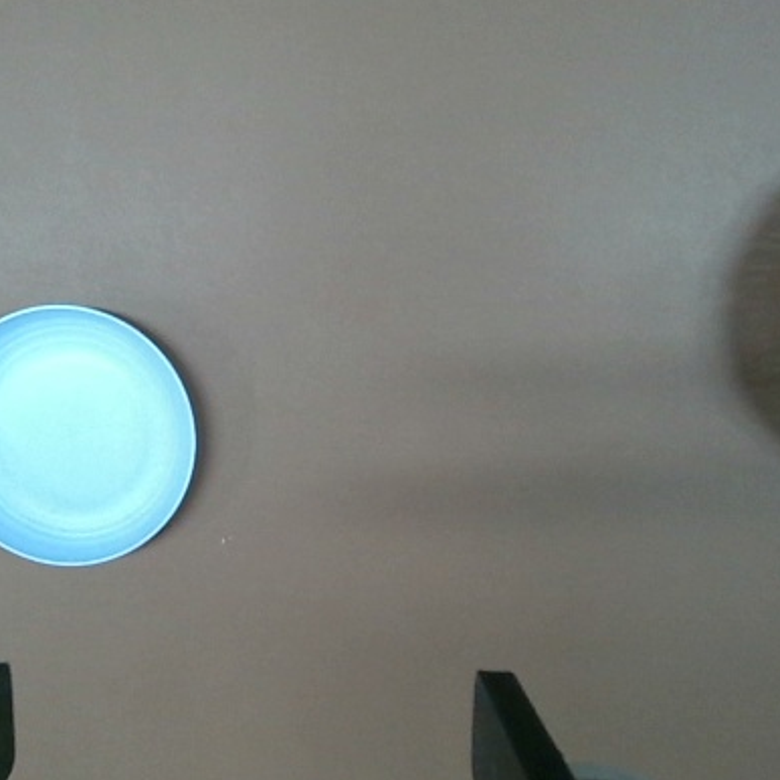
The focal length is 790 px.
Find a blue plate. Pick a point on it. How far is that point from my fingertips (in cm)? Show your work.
Where the fingertips would meet: pixel (244, 714), depth: about 16.4 cm
Blue plate: pixel (65, 431), depth: about 60.6 cm
Forward = object depth - fingertip depth = 60.6 - 16.4 = 44.2 cm
Right of the fingertips: about -16.6 cm
Down from the fingertips: about -5.3 cm
Distance = sqrt(forward^2 + right^2 + down^2) = sqrt(44.2^2 + (-16.6)^2 + (-5.3)^2) = 47.5 cm
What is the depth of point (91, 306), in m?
0.596
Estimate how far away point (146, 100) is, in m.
0.572
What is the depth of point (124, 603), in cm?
63.1
